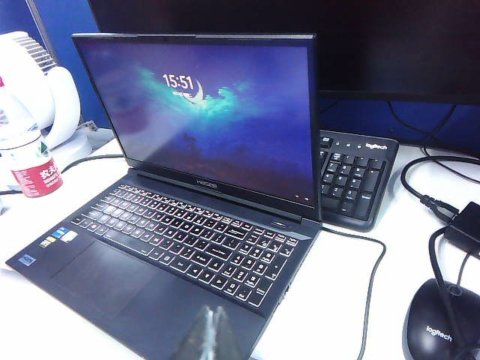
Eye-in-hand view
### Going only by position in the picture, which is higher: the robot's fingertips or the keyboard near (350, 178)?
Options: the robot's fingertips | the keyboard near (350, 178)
the keyboard near (350, 178)

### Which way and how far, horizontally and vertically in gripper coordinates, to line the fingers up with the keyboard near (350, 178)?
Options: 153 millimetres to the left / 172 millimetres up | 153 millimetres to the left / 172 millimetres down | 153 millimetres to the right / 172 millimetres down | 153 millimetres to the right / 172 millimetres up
153 millimetres to the right / 172 millimetres down

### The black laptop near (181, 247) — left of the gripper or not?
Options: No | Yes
Yes

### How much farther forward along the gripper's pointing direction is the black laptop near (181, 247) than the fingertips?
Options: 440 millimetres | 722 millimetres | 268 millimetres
268 millimetres

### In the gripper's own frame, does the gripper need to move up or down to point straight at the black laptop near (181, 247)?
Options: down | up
down

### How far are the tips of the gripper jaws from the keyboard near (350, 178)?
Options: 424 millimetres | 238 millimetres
424 millimetres

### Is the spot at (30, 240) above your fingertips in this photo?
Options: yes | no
yes

